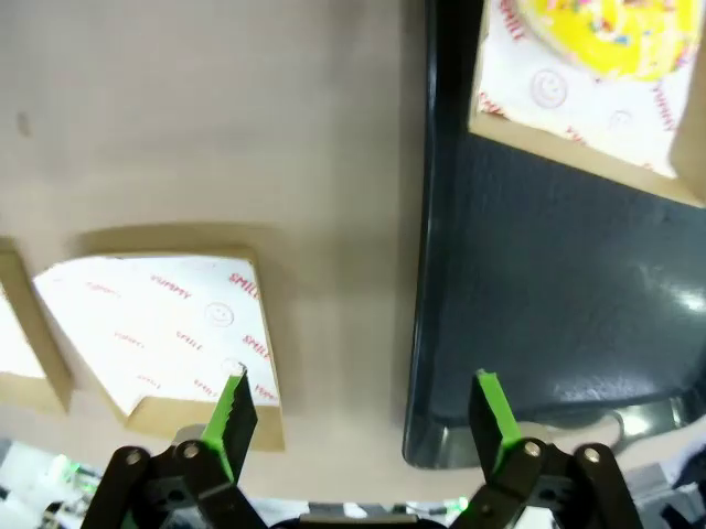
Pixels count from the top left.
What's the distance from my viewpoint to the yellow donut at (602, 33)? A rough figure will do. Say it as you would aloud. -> Eleven centimetres
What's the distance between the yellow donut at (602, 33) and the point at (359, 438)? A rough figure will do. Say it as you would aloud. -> Twenty-nine centimetres
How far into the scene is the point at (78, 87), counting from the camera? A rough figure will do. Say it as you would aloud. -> Sixteen centimetres
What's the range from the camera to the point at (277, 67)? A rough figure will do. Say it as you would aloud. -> Sixteen centimetres
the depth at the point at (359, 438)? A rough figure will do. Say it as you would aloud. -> Twenty-eight centimetres
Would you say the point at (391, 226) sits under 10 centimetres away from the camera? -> No
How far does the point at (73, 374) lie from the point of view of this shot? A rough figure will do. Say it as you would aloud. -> Twenty-six centimetres
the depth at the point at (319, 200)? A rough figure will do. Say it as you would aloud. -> Nineteen centimetres
